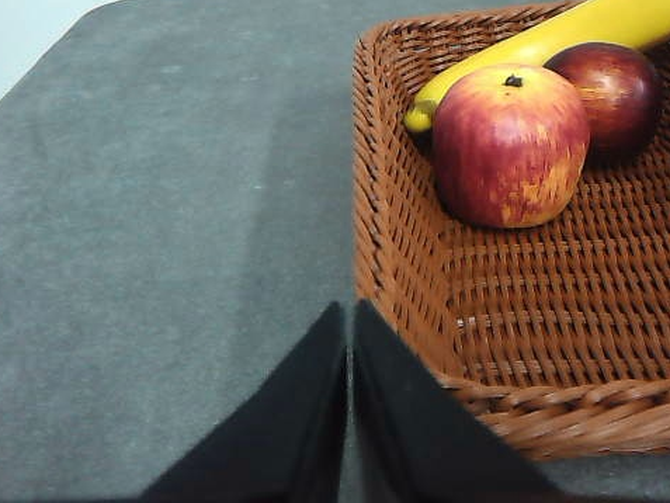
Query: If the red-yellow apple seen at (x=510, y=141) were nudged slightly leftward in the image, would it get farther sideways from the yellow banana?
(a) no (b) yes
Result: b
Query: If the red-yellow apple had been mistakenly moved to exactly where the yellow banana is, which way would it need to go back in the image, right or left?
(a) right (b) left
Result: b
